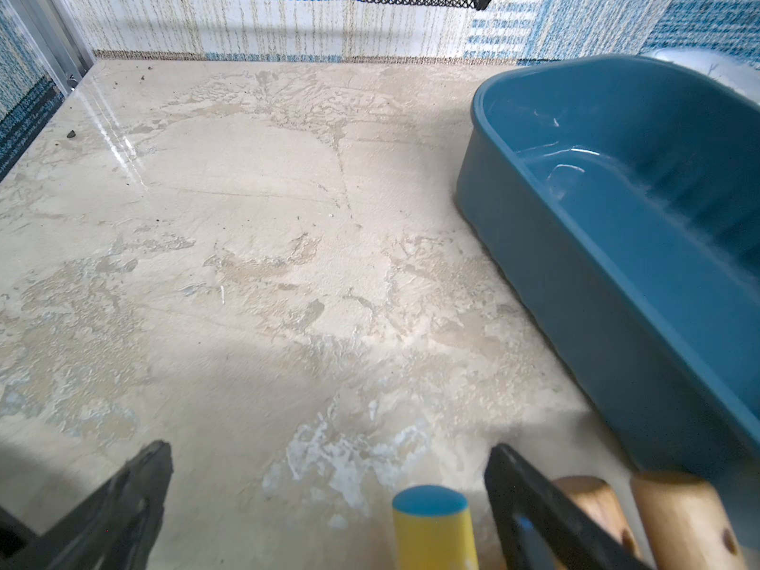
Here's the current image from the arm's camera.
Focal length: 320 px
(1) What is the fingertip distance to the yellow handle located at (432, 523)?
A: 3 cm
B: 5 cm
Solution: A
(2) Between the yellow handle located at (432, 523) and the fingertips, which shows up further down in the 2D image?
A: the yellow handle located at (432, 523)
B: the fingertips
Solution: A
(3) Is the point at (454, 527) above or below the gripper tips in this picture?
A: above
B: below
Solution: B
